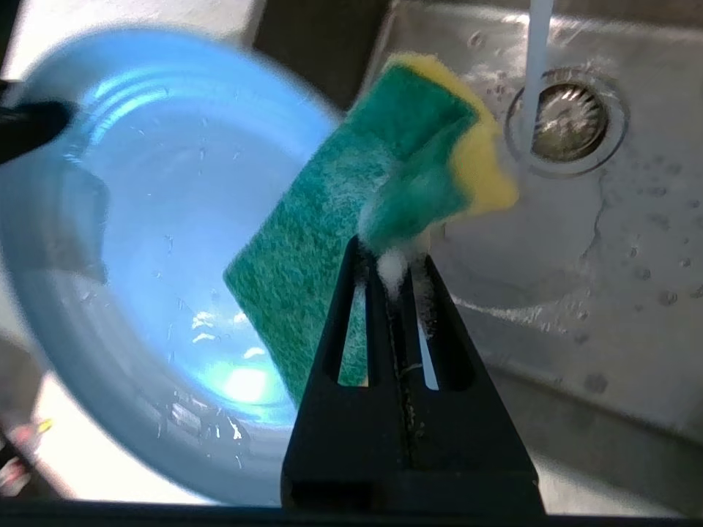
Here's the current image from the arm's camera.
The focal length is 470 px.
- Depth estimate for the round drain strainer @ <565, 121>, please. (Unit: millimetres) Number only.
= 468
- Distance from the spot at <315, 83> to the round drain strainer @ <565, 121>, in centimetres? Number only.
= 24.7
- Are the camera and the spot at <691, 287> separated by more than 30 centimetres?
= yes
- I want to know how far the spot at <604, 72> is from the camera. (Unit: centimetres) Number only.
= 45.7
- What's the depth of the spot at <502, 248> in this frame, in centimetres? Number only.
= 48.7
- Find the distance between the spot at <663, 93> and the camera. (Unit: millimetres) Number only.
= 436
